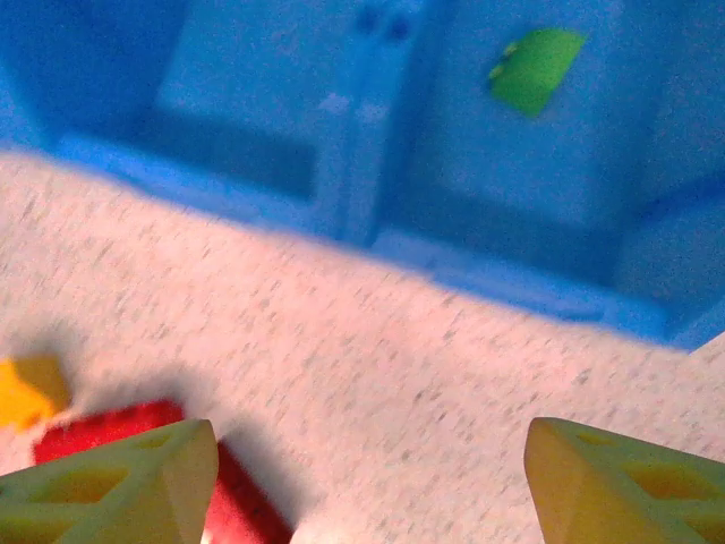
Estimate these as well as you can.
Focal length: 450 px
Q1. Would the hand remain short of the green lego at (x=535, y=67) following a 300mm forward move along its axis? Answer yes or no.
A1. No

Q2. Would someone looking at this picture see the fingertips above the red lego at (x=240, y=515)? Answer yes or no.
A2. Yes

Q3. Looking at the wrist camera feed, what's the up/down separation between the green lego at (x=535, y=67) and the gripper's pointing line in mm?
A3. 69 up

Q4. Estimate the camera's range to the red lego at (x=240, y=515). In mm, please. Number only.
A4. 205

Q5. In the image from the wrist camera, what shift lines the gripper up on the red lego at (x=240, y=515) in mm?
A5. 59 to the left / 119 down

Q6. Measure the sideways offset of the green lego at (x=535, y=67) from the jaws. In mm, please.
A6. 86 to the right

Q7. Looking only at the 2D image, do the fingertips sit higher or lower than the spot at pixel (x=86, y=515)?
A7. Higher

